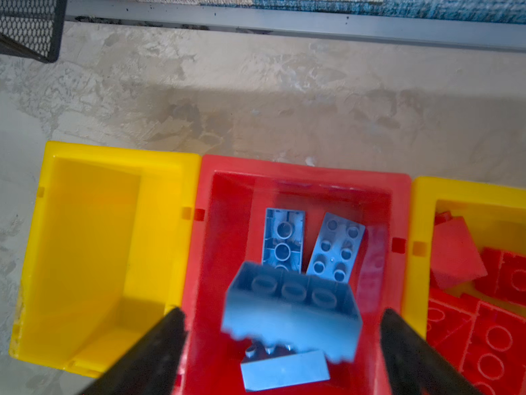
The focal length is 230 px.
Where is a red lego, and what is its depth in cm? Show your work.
Position in the image: (517, 281)
Endpoints: (508, 301), (521, 255)
Apparent size = √((521 − 508)² + (301 − 255)²) = 48 px
Actual size ≈ 3.0 cm
Depth = focal length × actual size / apparent size = 230 × 3.0 / 48 = 14.4 cm
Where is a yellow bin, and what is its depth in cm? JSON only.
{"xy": [106, 258], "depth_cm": 20.5}
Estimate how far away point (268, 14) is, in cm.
24.2
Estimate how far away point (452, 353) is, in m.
0.139
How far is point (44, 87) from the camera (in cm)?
26.8
